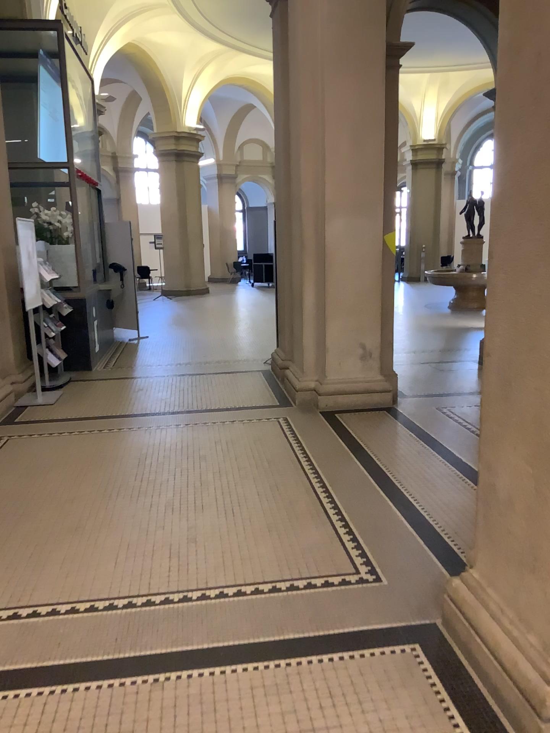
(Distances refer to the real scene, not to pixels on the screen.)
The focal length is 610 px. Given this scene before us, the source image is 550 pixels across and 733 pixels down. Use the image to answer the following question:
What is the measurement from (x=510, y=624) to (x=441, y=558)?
96 centimetres

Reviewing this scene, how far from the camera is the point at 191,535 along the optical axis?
3252 millimetres

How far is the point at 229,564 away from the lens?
296 centimetres

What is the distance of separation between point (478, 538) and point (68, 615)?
1.71m

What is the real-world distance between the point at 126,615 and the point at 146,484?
1437 millimetres

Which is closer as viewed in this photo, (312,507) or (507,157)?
(507,157)

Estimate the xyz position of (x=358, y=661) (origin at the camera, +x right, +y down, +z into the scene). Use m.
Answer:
(0.31, 1.12, 2.25)

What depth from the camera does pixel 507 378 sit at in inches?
80.3

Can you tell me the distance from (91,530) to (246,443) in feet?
5.16

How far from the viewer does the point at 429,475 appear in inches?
157

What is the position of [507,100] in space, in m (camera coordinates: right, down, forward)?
(0.73, -0.81, 1.92)

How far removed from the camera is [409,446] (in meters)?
4.55

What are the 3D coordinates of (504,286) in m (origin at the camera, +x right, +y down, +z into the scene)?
(0.76, -0.24, 2.02)

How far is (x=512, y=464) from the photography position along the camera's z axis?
2.03 m

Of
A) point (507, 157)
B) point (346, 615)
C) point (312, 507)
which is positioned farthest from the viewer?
point (312, 507)

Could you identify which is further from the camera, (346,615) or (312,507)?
(312,507)

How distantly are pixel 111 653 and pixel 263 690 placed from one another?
62cm

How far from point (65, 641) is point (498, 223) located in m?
2.25

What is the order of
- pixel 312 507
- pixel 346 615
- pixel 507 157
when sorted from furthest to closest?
pixel 312 507 > pixel 346 615 > pixel 507 157

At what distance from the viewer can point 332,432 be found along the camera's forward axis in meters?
4.92

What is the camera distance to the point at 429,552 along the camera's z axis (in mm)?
3021

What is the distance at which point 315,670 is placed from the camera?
2215 mm
